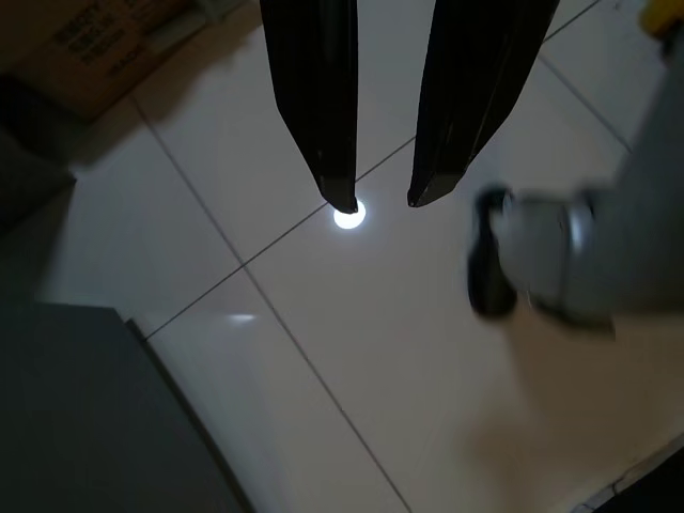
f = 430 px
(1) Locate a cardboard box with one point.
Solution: [95, 48]
